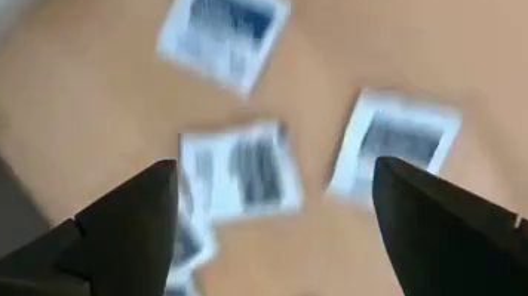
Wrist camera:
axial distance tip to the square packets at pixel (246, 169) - 11 cm.
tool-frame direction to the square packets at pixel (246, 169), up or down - Down.
